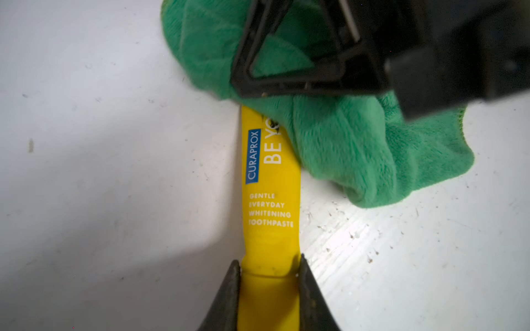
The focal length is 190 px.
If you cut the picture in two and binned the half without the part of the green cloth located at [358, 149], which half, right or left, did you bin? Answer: left
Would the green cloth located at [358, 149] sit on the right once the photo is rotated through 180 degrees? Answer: no
